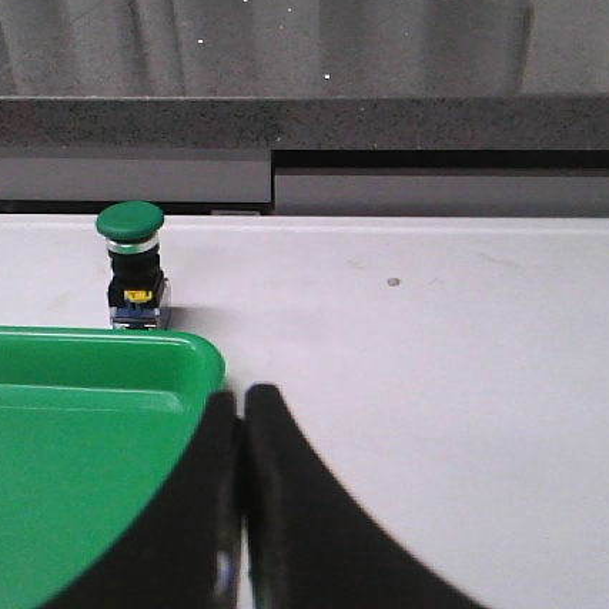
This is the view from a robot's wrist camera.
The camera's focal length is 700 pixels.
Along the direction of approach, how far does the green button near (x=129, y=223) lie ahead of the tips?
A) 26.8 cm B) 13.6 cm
A
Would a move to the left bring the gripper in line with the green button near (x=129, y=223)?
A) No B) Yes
B
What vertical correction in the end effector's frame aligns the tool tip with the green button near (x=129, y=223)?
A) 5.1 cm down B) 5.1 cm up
A
